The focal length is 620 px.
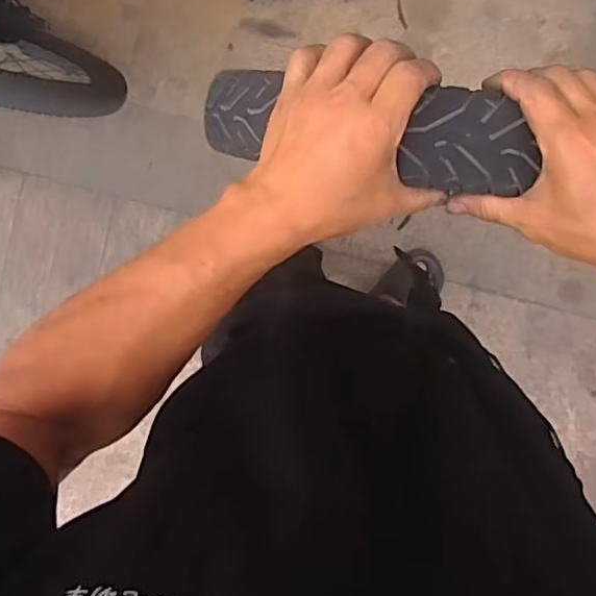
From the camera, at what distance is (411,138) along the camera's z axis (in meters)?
0.35

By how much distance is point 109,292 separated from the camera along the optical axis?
35.9 centimetres

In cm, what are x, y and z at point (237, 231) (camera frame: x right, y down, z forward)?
(-3.4, -4.0, 34.7)

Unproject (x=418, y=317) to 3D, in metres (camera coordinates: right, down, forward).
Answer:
(0.104, 0.011, 0.536)

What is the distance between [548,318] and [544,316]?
0.01m

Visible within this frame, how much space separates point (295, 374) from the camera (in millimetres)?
386

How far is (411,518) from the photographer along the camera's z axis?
275 millimetres

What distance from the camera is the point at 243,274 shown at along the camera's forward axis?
35.5 centimetres

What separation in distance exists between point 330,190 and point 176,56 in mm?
1034

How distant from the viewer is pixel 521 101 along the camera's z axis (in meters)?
0.34

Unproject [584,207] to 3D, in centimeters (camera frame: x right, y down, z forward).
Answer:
(15.8, -5.2, 33.4)

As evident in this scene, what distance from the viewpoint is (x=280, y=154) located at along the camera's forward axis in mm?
352

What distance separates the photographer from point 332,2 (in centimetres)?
117.4

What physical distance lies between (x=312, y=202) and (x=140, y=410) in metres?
0.16

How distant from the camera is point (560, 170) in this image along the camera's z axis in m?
0.34
